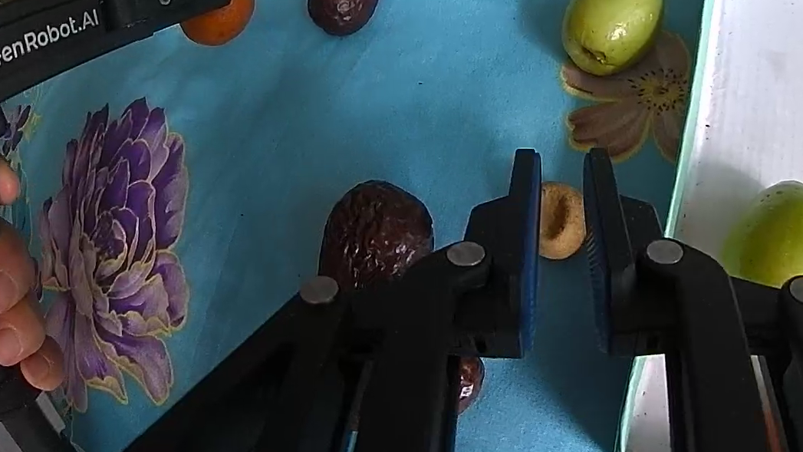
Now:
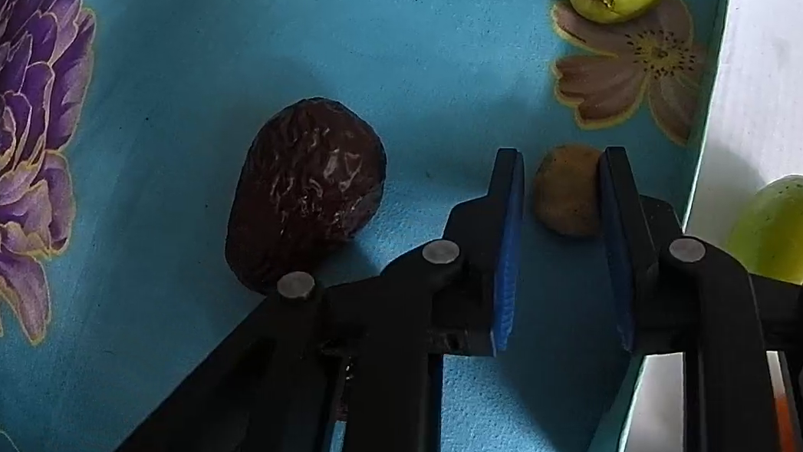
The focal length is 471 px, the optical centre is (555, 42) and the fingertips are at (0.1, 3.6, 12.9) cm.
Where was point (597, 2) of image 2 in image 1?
[593, 59]
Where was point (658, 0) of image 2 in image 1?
[650, 43]
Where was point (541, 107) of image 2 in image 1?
[559, 156]
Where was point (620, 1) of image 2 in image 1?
[611, 55]
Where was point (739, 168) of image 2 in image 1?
[740, 182]
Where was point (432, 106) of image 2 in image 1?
[467, 172]
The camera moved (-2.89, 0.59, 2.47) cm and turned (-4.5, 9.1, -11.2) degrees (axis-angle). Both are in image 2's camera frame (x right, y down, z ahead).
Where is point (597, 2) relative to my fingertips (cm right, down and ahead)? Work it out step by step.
Match in image 1: (593, 59)
Lens distortion: small
Without the rotation = (593, 59) rotated by (4.5, -9.1, 11.2) degrees = (518, 22)
Parallax in x = 518 - 597 = -79 px
Pixels from centre = 518 - 555 = -37 px
Depth = (focal length × move right - pixels from centre × move ahead) / parallax = (471 × (-2.89) - (-37) × 2.47) / (-79) = (-1361.19 - (-91.39)) / (-79) = -1269.8 / (-79) = 16.1 cm
Right of the camera = (x - centre x) × depth / focal length = (597 - 555) × 16.1 / 471 = 1.4 cm
Down from the camera = (y - centre y) × depth / focal length = (2 - 42) × 16.1 / 471 = -1.4 cm
Offset = (right, down, depth) - fingertips = (1.4, -1.4, 16.1) - (0.1, 3.6, 12.9) = (1.3, -5.0, 3.2) cm
Between the fingers? no
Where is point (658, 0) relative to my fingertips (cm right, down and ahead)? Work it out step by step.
Match in image 1: (650, 43)
Lens distortion: small
Without the rotation = (650, 43) rotated by (4.5, -9.1, 11.2) degrees = (576, 17)
Parallax in x = 576 - 658 = -82 px
Pixels from centre = 576 - 555 = 21 px
Depth = (focal length × move right - pixels from centre × move ahead) / parallax = (471 × (-2.89) - 21 × 2.47) / (-82) = (-1361.19 - 51.87) / (-82) = -1413.06 / (-82) = 17.2 cm
Right of the camera = (x - centre x) × depth / focal length = (658 - 555) × 17.2 / 471 = 3.8 cm
Down from the camera = (y - centre y) × depth / focal length = (0 - 42) × 17.2 / 471 = -1.5 cm
Offset = (right, down, depth) - fingertips = (3.8, -1.5, 17.2) - (0.1, 3.6, 12.9) = (3.7, -5.1, 4.3) cm
Between the fingers? no
